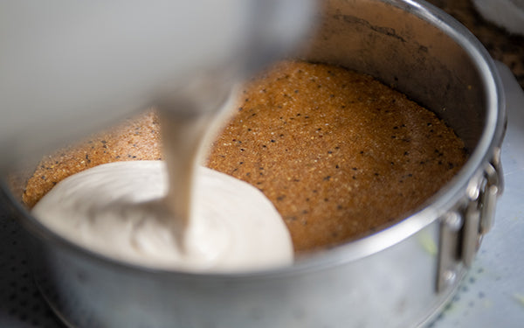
When the brown crumb crust at 302,152 and the metal clasp buckle at 468,223 are compared by distance to the camera, the closer is the metal clasp buckle.
Lengthwise, the brown crumb crust at 302,152 comes in at around 19cm.
Along its longest axis, the creamy white puree at 154,231 measures 10cm.
